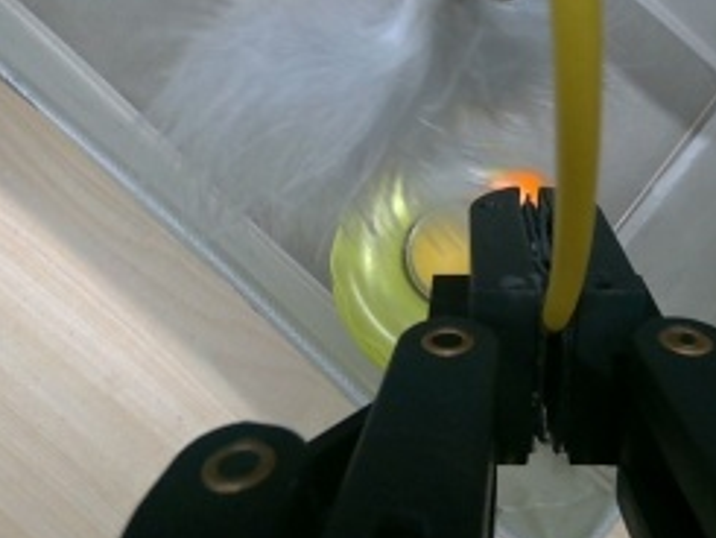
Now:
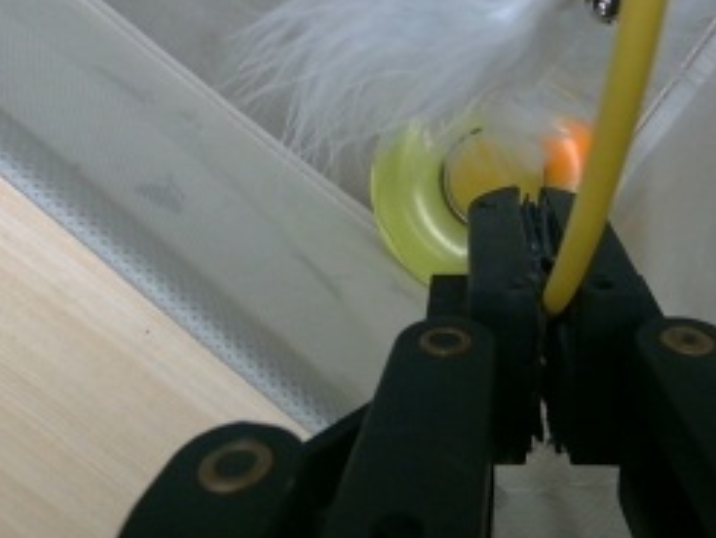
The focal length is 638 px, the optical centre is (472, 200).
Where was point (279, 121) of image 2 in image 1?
[309, 257]
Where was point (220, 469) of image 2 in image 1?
on the gripper
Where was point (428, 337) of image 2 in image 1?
on the gripper
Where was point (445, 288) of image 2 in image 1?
on the gripper
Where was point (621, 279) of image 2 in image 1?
on the gripper
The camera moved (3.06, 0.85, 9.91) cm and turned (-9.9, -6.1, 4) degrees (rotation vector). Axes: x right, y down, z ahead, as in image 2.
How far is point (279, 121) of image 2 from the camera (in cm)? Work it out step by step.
Same point in image 1: (309, 257)
Lens distortion: small
Corrected for the turn = (309, 257) rotated by (9.9, 6.1, -4) degrees = (380, 155)
Shift in x = 380 - 279 = 101 px
Pixels from centre = 380 - 472 = -92 px
Depth = (focal length × move right - pixels from centre × move ahead) / shift = (638 × 3.06 - (-92) × 9.91) / 101 = (1952.28 - (-911.72)) / 101 = 2864 / 101 = 28.4 cm
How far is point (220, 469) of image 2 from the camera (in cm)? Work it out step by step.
Same point in image 1: it moves with the camera, so can't triangulate
Depth ≈ 5.8 cm
